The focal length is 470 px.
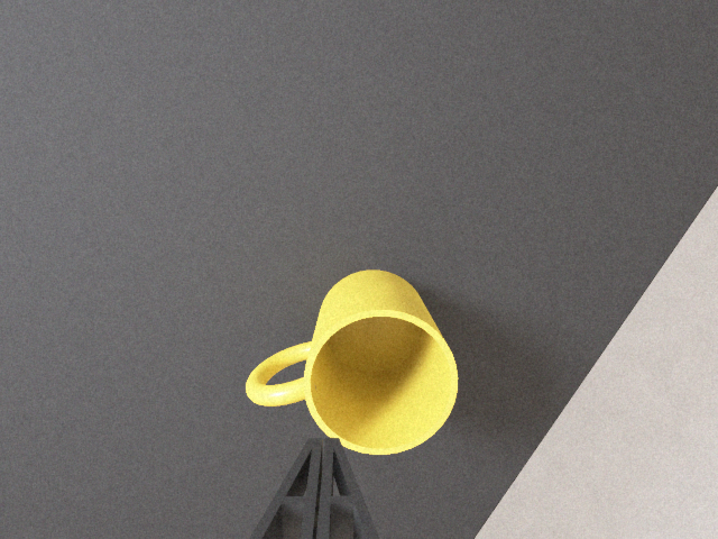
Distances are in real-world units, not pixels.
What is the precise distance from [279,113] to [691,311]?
1.146m

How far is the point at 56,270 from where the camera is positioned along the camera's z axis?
29.2cm

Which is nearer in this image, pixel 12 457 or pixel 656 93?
pixel 656 93

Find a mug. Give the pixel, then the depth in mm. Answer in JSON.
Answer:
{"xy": [368, 367], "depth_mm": 302}

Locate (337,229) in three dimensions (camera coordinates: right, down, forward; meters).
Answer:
(-0.013, -0.024, 0.290)

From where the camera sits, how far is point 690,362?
109.8 cm

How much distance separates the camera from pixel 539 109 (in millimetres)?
278

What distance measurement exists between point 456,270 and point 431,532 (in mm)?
186

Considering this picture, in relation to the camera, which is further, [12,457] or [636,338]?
[636,338]

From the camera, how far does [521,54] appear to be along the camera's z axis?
0.272 metres

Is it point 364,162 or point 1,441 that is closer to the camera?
point 364,162

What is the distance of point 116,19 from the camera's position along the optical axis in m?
0.267

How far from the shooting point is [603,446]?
1.135 m

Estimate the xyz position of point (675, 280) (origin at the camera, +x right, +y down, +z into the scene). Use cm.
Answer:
(71.0, 2.4, 106.2)

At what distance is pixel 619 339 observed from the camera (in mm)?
1086

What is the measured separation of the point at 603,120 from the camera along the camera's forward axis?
28.0 centimetres

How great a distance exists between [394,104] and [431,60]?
3.2 cm

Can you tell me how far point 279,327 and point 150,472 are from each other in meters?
0.135
